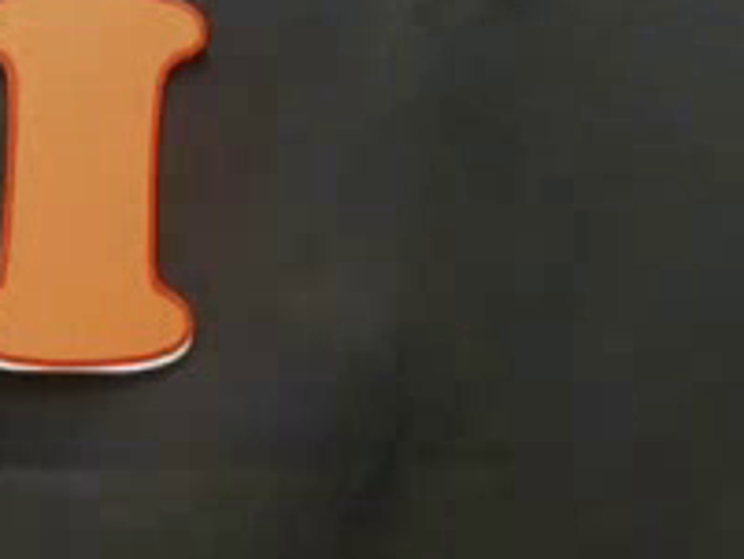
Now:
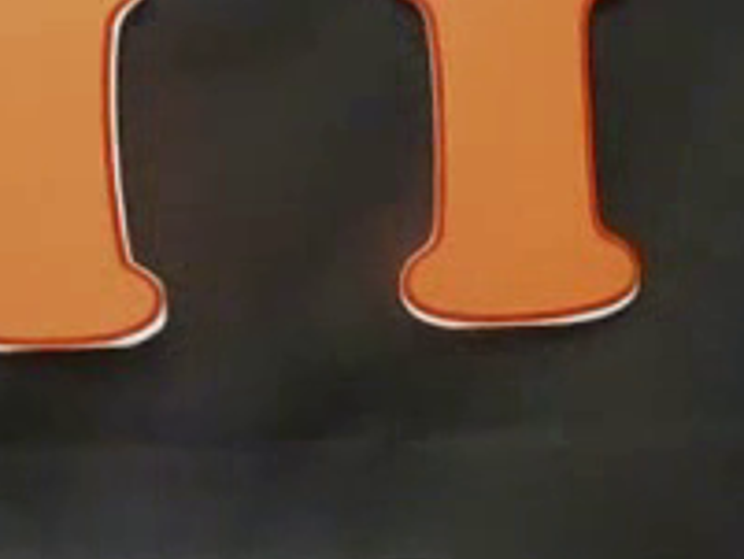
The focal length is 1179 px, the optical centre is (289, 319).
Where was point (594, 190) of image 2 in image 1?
[153, 247]
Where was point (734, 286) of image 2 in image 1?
[289, 345]
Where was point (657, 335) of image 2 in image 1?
[208, 387]
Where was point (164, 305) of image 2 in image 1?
out of view
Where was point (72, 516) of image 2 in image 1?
out of view
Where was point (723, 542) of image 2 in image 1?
out of view
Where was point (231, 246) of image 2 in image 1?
out of view
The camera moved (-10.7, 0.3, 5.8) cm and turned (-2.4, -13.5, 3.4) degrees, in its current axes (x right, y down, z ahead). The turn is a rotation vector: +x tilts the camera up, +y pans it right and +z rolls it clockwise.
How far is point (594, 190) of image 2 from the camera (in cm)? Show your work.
Match in image 1: (153, 247)
Lens distortion: too large to triangulate
Depth by eye ~ 72.6 cm
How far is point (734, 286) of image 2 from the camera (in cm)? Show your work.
Match in image 1: (289, 345)
Lens distortion: too large to triangulate
Depth by eye ~ 71.7 cm
